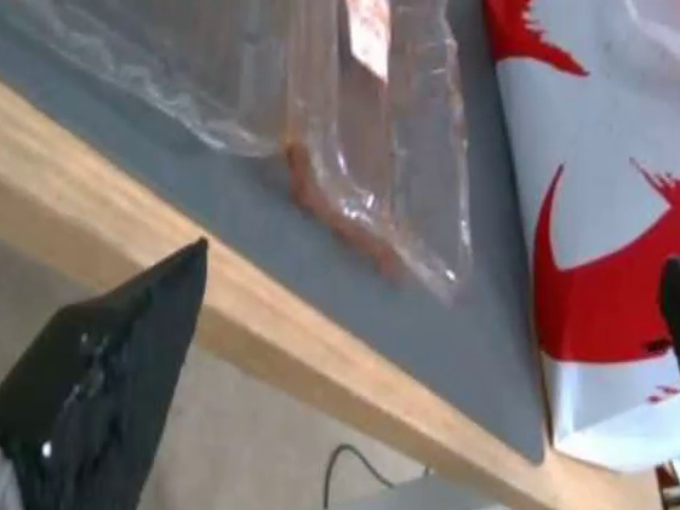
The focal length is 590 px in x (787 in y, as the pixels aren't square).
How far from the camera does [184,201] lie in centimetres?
17.2

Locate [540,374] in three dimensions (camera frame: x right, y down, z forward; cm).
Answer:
(13.1, 5.9, 37.4)

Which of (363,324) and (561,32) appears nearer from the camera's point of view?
(363,324)

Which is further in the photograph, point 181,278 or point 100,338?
point 181,278

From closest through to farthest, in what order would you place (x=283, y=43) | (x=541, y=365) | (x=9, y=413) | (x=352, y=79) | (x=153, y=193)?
(x=9, y=413)
(x=153, y=193)
(x=283, y=43)
(x=352, y=79)
(x=541, y=365)

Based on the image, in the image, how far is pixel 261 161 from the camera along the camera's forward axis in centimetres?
20.3

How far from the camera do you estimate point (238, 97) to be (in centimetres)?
19.4

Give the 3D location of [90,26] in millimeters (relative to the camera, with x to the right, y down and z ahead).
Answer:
(-62, -43, 154)

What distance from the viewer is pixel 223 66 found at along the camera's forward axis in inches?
7.68

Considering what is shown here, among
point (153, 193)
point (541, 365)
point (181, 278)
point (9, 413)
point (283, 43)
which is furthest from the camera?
point (541, 365)

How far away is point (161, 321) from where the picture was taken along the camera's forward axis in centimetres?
10.6

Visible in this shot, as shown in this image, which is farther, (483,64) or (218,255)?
(483,64)

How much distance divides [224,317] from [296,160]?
0.153 feet

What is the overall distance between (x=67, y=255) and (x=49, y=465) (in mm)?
88

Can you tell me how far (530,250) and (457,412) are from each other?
15.5 centimetres

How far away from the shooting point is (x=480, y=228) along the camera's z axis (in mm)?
347

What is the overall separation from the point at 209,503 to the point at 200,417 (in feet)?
0.368

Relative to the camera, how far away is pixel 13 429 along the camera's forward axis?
78 millimetres

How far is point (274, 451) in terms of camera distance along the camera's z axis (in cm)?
118.1

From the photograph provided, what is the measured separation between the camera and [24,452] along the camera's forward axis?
7.6 centimetres

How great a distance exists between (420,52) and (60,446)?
0.757 ft

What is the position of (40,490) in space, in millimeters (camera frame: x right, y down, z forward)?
(-37, 22, 75)

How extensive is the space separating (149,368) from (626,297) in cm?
30.4
